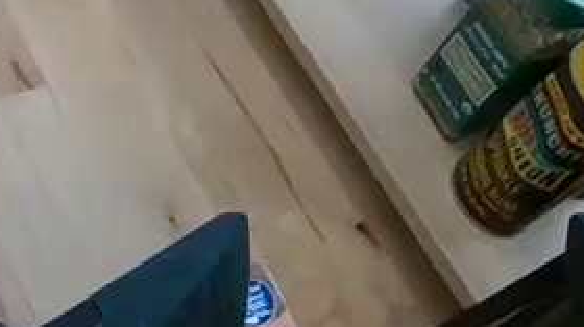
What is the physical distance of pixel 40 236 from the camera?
1.016 ft

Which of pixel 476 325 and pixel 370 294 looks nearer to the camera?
pixel 476 325

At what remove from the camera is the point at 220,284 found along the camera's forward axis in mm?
89

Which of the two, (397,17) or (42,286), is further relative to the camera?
(397,17)

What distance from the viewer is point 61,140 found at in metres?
0.336

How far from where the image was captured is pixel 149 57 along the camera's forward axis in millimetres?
377

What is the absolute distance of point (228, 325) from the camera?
0.094 meters

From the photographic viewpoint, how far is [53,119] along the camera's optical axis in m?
0.340

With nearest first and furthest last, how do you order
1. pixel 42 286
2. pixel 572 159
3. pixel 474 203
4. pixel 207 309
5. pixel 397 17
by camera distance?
1. pixel 207 309
2. pixel 572 159
3. pixel 42 286
4. pixel 474 203
5. pixel 397 17

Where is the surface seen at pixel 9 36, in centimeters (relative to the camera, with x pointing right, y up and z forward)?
(-14.5, 6.6, 35.6)

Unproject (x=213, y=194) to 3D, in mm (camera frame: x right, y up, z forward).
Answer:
(-39, -15, 347)

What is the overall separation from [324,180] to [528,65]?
0.128m

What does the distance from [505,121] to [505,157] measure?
0.017 metres

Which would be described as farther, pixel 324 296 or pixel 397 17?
pixel 397 17

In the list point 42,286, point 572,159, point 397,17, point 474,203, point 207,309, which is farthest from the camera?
point 397,17

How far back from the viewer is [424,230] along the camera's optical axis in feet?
1.076

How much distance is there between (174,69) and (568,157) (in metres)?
0.214

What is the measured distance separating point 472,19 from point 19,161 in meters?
0.224

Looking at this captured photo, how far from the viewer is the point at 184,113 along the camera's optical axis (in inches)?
14.39

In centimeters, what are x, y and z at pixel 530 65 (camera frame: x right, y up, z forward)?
(11.0, 4.5, 29.9)

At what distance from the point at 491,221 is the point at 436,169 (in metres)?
0.039

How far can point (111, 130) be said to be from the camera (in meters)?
0.347
